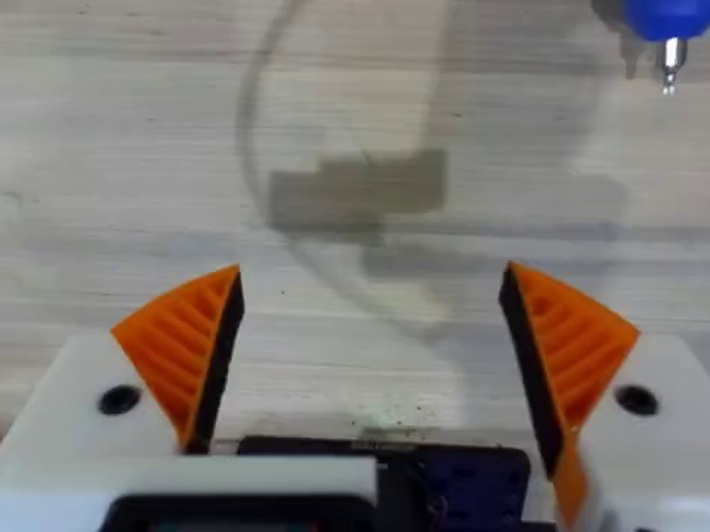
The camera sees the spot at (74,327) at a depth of 349 mm.
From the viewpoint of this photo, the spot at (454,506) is 378 mm away.
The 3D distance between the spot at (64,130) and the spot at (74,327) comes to 127 mm.
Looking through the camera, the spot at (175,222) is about 315 mm away.
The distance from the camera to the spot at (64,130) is 296 mm.
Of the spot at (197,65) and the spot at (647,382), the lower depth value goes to the spot at (647,382).
